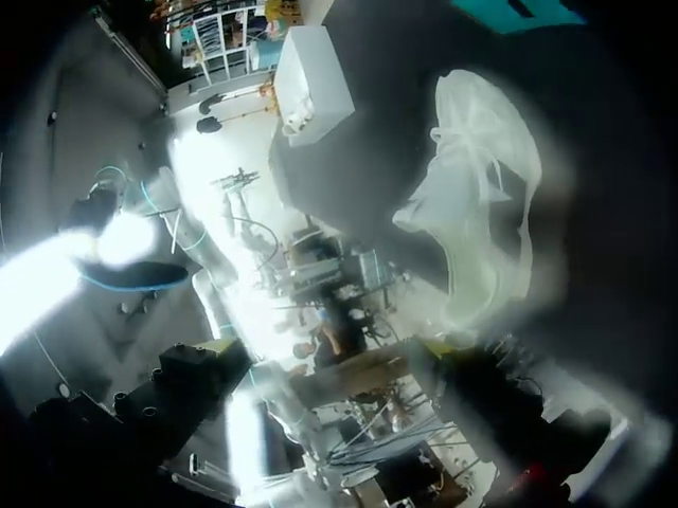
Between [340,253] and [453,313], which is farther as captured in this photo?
[340,253]

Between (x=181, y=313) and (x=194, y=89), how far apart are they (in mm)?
4672

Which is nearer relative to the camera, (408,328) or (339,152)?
(339,152)

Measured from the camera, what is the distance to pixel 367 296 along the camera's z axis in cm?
315.4

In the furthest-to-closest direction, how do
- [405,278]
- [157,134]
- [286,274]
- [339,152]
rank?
[157,134], [286,274], [405,278], [339,152]

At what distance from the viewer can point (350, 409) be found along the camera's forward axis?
151.24 inches

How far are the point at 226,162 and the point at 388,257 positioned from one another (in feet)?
14.723

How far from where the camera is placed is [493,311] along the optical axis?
189 mm

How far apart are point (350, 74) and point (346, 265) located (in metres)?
2.010

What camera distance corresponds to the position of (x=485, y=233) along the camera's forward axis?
16.4 cm

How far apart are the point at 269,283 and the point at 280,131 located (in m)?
1.326

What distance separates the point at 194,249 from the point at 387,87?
24.93 inches

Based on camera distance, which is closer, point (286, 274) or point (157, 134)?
point (286, 274)

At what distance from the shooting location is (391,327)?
273.5 cm

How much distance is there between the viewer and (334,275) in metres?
2.490

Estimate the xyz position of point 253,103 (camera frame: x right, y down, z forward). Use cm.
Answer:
(-167.9, -332.2, 379.5)

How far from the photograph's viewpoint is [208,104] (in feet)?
10.877

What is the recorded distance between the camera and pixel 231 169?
13.073 feet

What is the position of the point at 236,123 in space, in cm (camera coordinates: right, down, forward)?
(-198.3, -279.8, 378.3)

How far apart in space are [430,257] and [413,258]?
0.199 feet

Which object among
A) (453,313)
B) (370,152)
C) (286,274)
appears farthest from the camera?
(286,274)

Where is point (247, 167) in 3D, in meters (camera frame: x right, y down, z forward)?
(-1.711, -1.813, 4.081)

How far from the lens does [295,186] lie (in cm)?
151.2
